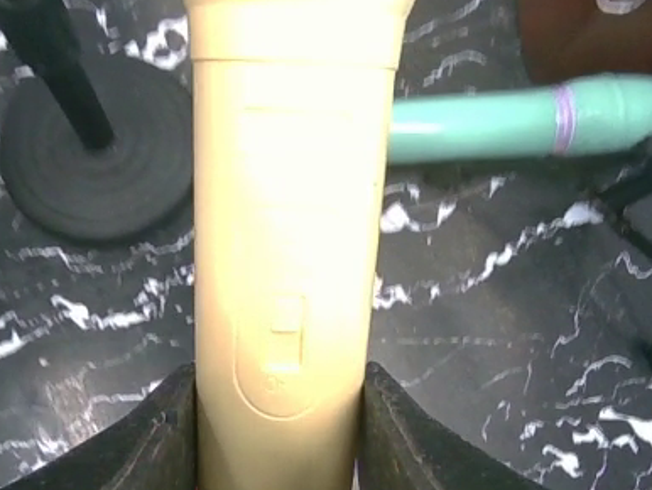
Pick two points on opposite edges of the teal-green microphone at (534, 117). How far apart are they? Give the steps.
Real size ≈ 3.6 cm
Endpoints: (531, 88), (540, 155)
Apparent size = √((540 − 531)² + (155 − 88)²) = 68 px
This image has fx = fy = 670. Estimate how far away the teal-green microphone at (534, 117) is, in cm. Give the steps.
Depth = focal length × real size / apparent size = 670 × 3.6 / 68 = 35.5 cm
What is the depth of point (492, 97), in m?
0.350
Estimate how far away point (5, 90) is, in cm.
36.3
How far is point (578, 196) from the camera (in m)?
0.374
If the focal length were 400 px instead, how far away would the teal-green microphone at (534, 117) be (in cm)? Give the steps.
Depth = focal length × real size / apparent size = 400 × 3.6 / 68 = 21.2 cm
